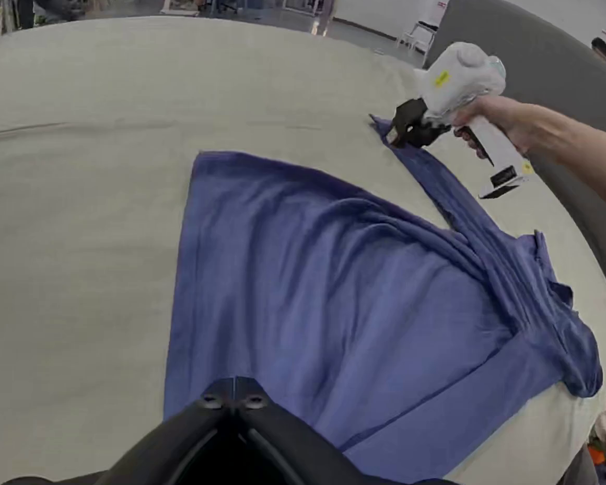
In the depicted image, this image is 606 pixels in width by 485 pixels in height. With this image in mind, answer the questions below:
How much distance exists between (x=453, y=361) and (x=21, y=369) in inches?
13.38

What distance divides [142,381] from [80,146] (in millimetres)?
275

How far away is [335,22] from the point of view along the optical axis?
5861mm

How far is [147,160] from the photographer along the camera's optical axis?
27.8 cm

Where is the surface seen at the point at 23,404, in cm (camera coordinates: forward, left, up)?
(10.9, 16.8, -10.5)

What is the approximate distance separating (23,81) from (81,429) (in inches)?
23.84

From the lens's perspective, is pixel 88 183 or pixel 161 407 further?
pixel 88 183

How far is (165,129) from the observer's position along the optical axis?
1.060 feet

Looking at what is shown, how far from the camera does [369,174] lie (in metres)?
0.391

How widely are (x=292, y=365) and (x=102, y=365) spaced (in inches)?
5.03

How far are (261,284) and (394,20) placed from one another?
28.315 ft

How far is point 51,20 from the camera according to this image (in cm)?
225.5

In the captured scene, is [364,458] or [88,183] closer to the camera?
[364,458]

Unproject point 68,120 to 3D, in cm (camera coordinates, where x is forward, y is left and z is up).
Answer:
(28.4, 29.7, 16.8)

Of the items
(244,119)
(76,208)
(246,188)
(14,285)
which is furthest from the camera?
(244,119)

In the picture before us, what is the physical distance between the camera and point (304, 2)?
17.948 feet

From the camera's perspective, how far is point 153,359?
0.166 meters

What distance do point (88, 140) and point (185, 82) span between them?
22.5 centimetres

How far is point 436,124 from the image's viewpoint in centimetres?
42.1

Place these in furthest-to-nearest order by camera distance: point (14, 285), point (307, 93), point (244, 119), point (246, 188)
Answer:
point (307, 93), point (244, 119), point (246, 188), point (14, 285)

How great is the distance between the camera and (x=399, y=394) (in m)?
0.203

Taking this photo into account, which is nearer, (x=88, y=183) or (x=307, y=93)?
(x=88, y=183)

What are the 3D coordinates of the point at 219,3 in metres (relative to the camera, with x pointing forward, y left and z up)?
(3.300, 0.966, 3.478)
